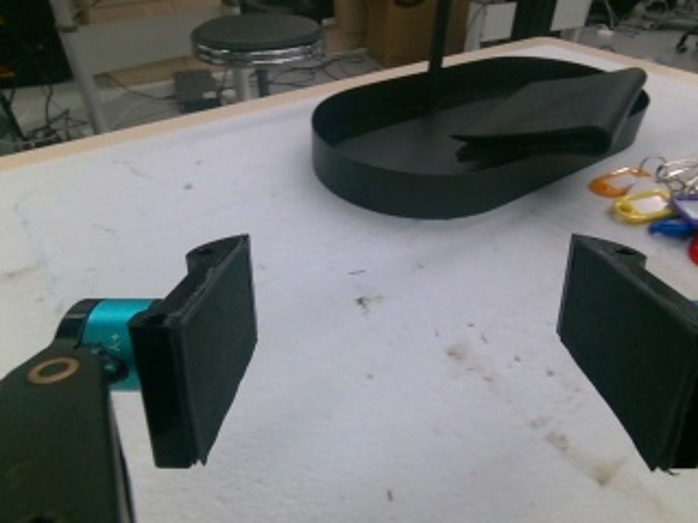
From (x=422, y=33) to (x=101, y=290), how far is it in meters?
2.57

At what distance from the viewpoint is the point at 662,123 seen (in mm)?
397

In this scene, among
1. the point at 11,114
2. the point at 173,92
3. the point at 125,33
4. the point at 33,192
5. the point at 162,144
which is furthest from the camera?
the point at 173,92

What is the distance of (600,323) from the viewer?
0.09 meters

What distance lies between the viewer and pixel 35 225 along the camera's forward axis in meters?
0.28

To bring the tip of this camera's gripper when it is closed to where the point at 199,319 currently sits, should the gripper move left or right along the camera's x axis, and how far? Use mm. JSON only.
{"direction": "left", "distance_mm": 38}

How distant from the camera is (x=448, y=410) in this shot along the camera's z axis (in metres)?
0.18

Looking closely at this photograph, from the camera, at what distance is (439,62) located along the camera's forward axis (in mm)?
384

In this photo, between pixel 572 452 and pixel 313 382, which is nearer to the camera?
pixel 572 452

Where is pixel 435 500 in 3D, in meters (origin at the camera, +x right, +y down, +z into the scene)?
(0.028, 0.078, 0.153)

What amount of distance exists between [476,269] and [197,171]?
0.656 feet

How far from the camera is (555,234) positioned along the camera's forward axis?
0.882 ft

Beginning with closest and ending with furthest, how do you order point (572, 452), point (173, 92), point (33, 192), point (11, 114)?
point (572, 452) < point (33, 192) < point (11, 114) < point (173, 92)

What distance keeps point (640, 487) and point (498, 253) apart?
0.423 ft

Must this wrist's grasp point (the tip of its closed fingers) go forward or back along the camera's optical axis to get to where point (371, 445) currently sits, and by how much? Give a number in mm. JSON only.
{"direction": "forward", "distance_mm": 56}

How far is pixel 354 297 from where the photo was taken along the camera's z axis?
228mm

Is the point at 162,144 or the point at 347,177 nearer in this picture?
the point at 347,177

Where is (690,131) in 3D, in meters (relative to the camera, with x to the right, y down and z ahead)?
(0.287, -0.109, 0.385)

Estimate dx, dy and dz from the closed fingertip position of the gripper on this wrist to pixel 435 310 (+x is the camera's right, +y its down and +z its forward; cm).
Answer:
(2.6, 1.7, 10.9)

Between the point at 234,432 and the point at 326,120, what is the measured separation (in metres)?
0.24

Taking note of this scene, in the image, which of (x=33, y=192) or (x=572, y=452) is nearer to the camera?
(x=572, y=452)

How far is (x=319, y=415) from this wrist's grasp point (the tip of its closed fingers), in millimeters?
87

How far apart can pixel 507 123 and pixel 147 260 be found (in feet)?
0.76

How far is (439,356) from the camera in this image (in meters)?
0.20

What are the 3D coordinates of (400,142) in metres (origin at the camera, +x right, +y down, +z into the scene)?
(0.039, -0.091, 0.358)

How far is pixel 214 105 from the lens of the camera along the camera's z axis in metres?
2.07

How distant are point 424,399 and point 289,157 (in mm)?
216
